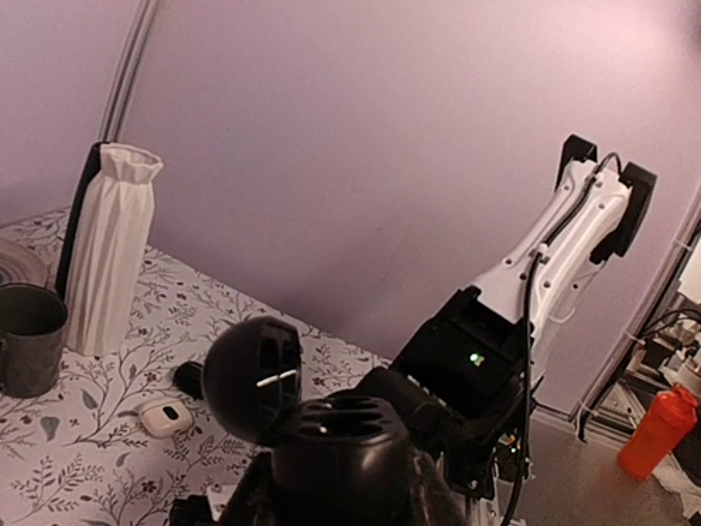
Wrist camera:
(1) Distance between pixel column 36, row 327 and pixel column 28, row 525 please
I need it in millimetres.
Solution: 219 millimetres
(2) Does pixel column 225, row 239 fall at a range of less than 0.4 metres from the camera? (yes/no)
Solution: No
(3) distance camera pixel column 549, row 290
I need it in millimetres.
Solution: 329 millimetres
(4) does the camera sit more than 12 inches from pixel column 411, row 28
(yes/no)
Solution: Yes
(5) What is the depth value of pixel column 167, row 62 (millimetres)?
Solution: 779 millimetres
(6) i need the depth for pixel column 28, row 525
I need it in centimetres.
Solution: 28.9 centimetres
